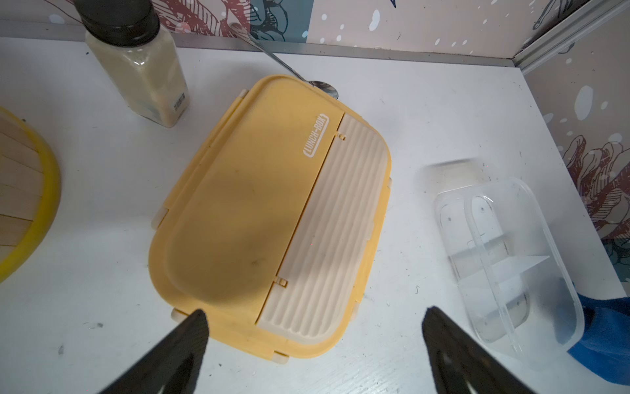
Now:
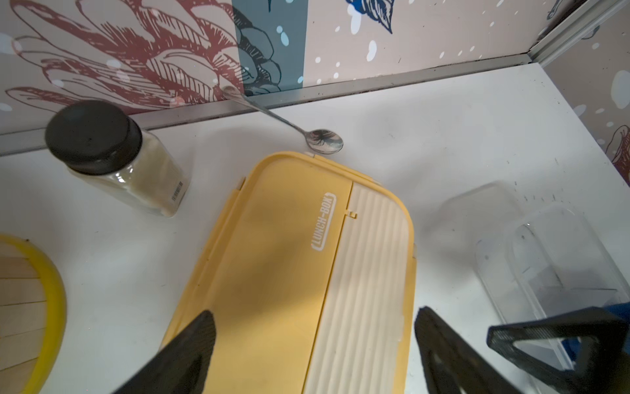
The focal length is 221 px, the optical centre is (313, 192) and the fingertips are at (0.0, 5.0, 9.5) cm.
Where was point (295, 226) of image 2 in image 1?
[290, 133]
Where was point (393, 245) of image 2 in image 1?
[373, 168]
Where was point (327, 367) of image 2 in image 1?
[306, 245]
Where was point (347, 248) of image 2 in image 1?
[334, 161]
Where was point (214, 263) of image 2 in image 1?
[215, 149]
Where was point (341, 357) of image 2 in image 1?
[318, 240]
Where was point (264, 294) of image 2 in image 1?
[258, 180]
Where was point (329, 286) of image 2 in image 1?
[315, 186]
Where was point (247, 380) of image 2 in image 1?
[237, 242]
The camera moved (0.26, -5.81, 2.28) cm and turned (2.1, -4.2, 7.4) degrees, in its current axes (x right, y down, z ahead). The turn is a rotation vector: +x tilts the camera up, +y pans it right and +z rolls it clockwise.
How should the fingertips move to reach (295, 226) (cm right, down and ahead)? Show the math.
Match in image 1: (290, 133)
Lens distortion: small, but non-square pixels can throw off triangulation
Depth ≈ 15.6 cm
Right of the camera ≈ -1.3 cm
Down from the camera ≈ 2.2 cm
Offset = (right, down, depth) - fingertips = (-1.3, 2.2, 15.6) - (0.0, 5.0, 9.5) = (-1.3, -2.8, 6.1) cm
Would the fingertips close on that exact spot? no
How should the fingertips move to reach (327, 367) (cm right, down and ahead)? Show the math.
Match in image 1: (306, 245)
Lens distortion: small
With the camera's turn undone = (306, 245) rotated by (-2.1, 4.2, -7.4) degrees = (330, 253)
Parallax in y = 253 - 367 = -114 px
Pixels from centre = 253 - 192 = 61 px
Depth = (focal length · move down - pixels from centre · move ahead) / parallax = (221 · (-5.81) - 61 · 2.28) / (-114) = (-1284.01 - 139.08) / (-114) = -1423.09 / (-114) = 12.5 cm
Right of the camera ≈ 0.8 cm
Down from the camera ≈ 9.3 cm
Offset = (right, down, depth) - fingertips = (0.8, 9.3, 12.5) - (0.0, 5.0, 9.5) = (0.8, 4.3, 3.0) cm
Would the fingertips close on that exact spot? no
